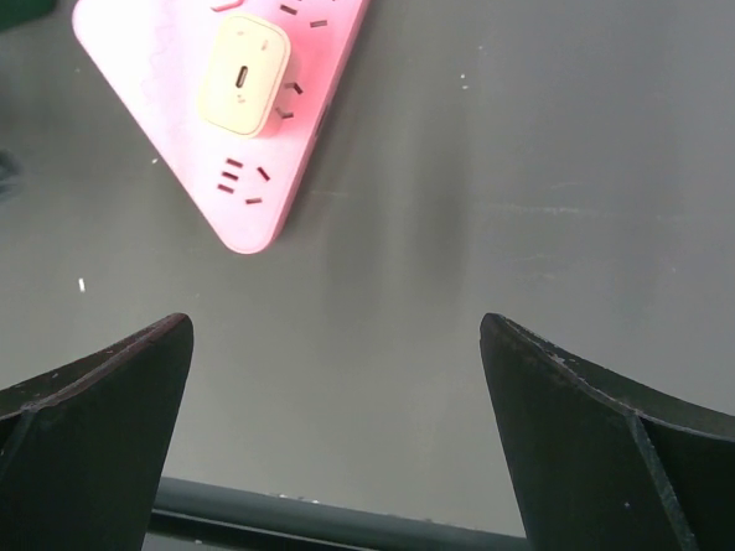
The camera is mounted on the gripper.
Is the yellow plug farther from the right or left edge of the photo?
1) right
2) left
1
If the wrist turned the camera toward the yellow plug, would it be turning right or left?
1) left
2) right
1
